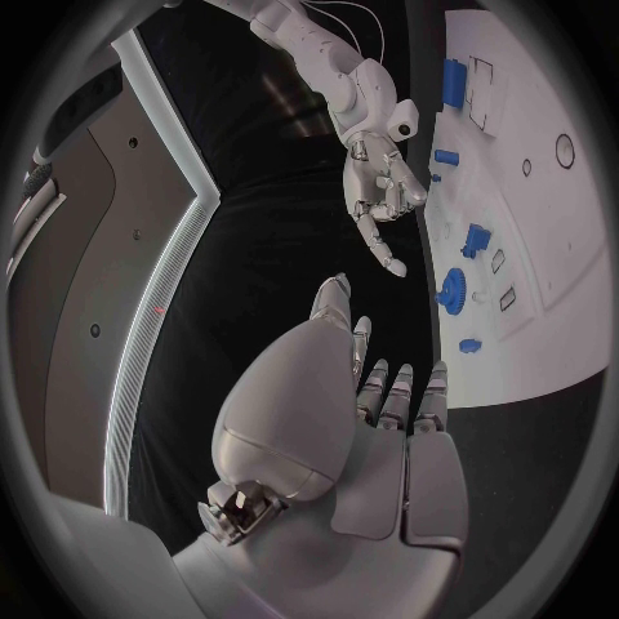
Input: distance from pixel column 250, row 201 to pixel column 181, row 170 in centimeters?
Output: 72.1 centimetres.
Input: Looking at this photo, is pixel column 335, row 195 or pixel column 288, row 190 farther from where the picture was taken?
Output: Pixel column 288, row 190.
Input: Estimate the true distance between pixel column 293, row 250 and pixel column 286, row 237. [centimeters]
Output: 10.6 centimetres.
Input: From this vantage point, how far off is pixel column 250, row 201 in centimeters?
Output: 131.3 centimetres.
Input: How far away does pixel column 181, row 170 sit from the point where this was shot in centimeters?
Output: 111.2 centimetres.
